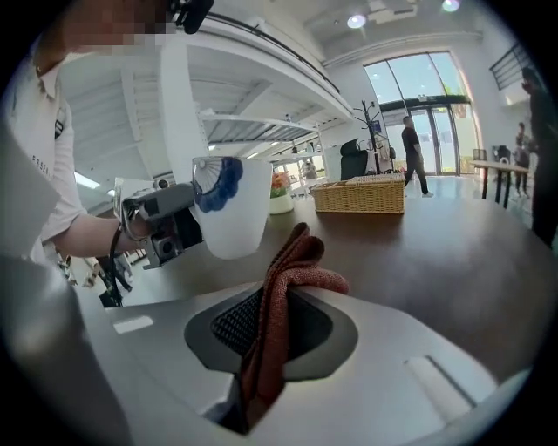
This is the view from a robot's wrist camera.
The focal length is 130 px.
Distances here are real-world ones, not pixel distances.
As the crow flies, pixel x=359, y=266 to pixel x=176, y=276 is 0.446m.
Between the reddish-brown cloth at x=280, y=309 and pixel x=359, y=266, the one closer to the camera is the reddish-brown cloth at x=280, y=309.
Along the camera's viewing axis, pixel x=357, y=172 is 1.200m out.
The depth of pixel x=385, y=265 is 0.174m.
